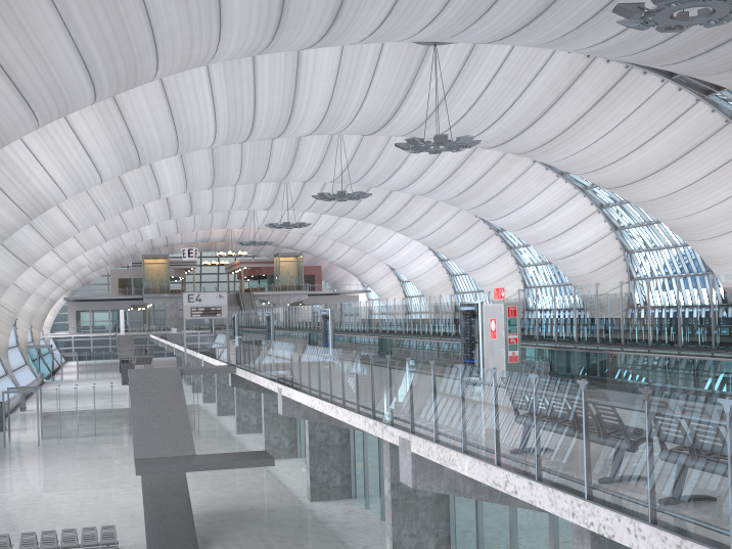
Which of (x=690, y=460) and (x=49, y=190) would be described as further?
(x=49, y=190)

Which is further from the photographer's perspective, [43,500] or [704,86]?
[704,86]

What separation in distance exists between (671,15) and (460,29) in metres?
10.4

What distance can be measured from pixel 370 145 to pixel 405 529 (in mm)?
43782

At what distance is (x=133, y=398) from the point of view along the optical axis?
27762 millimetres

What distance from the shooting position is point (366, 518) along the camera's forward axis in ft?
96.9

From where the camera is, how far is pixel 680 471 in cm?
666

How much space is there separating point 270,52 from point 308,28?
333 cm

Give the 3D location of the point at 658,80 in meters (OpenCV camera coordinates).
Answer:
(14.81, -9.81, 46.84)

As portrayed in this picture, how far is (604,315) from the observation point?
1957 cm

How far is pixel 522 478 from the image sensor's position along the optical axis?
30.3 ft

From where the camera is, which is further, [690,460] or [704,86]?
[704,86]

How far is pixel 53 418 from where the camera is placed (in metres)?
48.5

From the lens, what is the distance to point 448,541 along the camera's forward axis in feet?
76.4

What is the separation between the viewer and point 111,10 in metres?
25.1

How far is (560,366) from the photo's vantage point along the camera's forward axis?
18.3 meters

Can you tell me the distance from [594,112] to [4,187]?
98.7 feet

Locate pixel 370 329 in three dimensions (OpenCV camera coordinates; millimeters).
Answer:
(184, 2266, 37055)

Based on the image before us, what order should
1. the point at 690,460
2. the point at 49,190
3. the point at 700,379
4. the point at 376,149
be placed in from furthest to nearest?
the point at 376,149
the point at 49,190
the point at 700,379
the point at 690,460

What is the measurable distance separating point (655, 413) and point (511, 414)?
8.54 feet

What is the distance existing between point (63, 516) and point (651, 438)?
90.3ft

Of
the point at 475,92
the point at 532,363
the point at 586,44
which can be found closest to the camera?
the point at 532,363

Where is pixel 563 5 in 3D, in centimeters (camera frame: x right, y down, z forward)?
(678, -922, 3178)
